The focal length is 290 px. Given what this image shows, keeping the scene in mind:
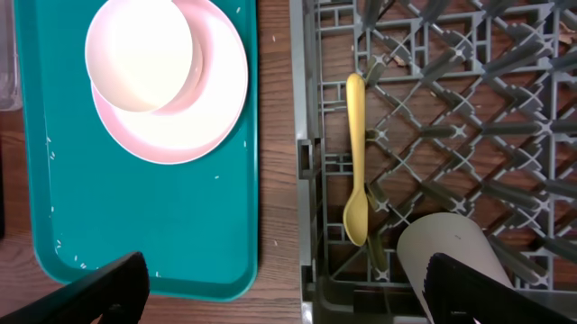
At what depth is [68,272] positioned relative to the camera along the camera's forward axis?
37.9cm

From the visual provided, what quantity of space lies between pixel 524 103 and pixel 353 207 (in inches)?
6.52

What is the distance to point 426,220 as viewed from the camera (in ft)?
0.822

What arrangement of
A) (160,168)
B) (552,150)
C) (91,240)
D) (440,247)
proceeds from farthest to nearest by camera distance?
(91,240) > (160,168) > (552,150) > (440,247)

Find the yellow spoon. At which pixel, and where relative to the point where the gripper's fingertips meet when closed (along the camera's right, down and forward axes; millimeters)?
(356, 153), offset (62, -41, 163)

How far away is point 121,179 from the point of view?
1.177 ft

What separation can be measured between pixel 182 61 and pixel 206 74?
0.033 metres

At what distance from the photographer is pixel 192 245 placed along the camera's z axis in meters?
0.348

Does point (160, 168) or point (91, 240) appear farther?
point (91, 240)

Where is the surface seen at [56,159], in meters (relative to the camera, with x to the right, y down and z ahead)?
(-0.297, -0.001, 0.374)

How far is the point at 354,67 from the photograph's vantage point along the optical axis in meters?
0.288

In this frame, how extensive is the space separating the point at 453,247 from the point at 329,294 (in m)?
0.119

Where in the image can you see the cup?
(451, 247)

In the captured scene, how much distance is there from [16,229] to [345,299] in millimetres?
448

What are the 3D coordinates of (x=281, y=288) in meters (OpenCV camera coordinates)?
(-0.005, 0.146, 0.332)

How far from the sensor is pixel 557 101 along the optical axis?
0.255m

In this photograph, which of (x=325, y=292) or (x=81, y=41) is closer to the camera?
(x=325, y=292)

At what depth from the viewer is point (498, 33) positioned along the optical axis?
25.8 cm

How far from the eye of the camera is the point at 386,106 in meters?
0.288

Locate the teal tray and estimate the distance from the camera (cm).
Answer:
(136, 235), 36.2 cm

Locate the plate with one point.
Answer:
(181, 135)
